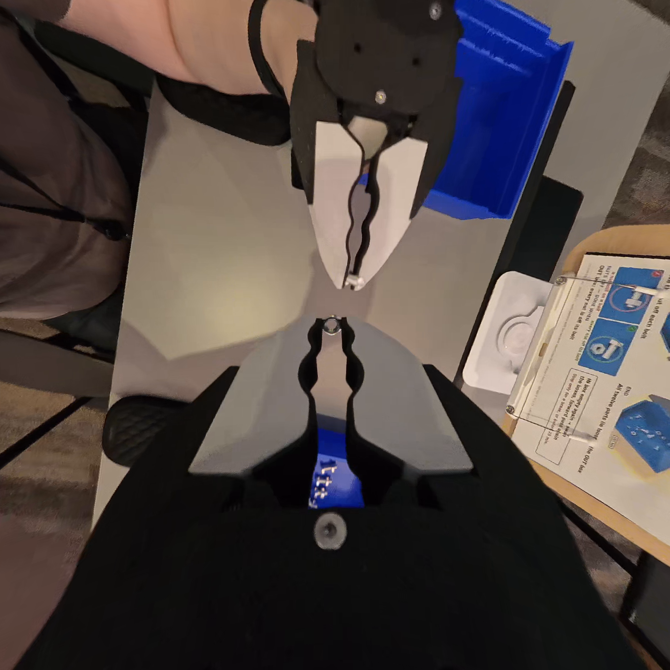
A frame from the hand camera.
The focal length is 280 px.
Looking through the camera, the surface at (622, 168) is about 0.498 metres away.
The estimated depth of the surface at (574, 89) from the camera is 0.455 metres.
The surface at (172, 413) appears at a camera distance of 0.450 metres.
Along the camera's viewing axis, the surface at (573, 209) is 0.502 metres out.
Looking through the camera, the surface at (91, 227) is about 0.405 metres away.
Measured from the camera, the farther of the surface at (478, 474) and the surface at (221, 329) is the surface at (221, 329).
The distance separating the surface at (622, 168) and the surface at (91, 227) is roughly 0.878 metres.
